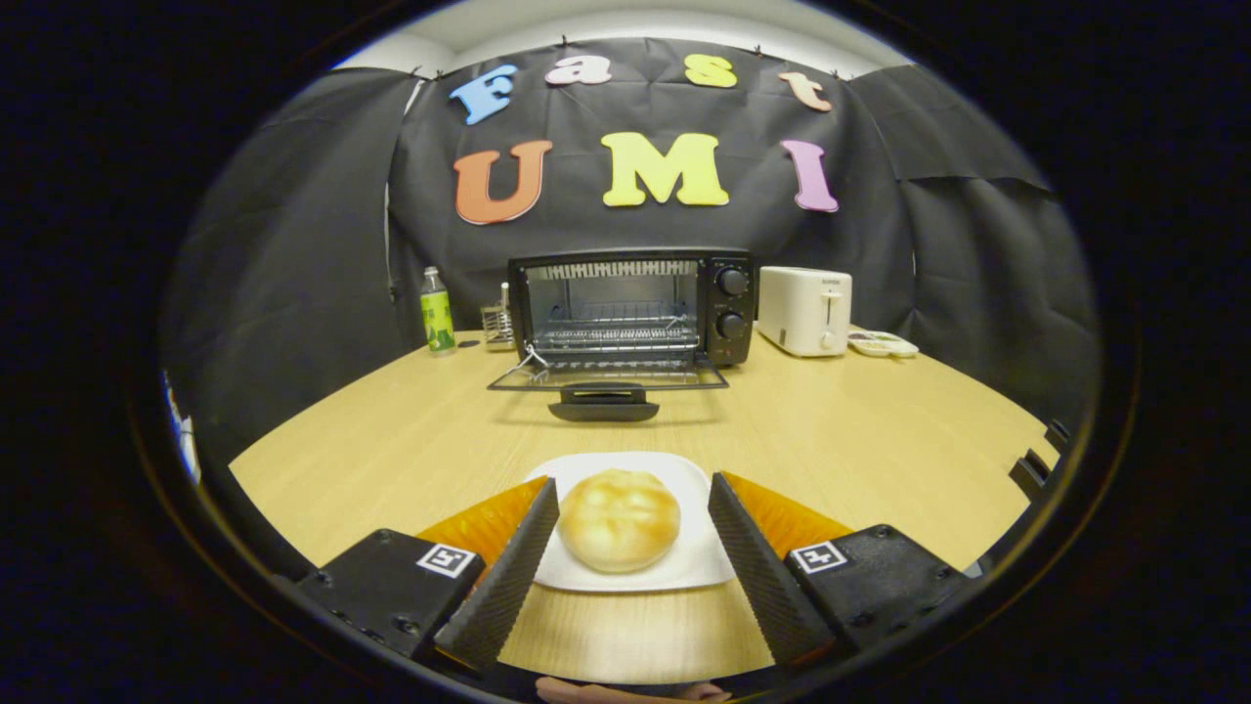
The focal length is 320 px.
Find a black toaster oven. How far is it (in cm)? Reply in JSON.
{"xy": [631, 316], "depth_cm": 62.3}
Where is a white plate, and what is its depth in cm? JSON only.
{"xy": [692, 565], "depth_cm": 13.9}
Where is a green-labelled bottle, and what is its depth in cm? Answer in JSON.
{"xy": [436, 306], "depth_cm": 54.3}
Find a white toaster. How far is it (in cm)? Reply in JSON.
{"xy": [805, 294], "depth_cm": 44.5}
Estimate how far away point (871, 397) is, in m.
0.34
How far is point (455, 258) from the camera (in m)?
0.77
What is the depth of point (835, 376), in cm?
41.7
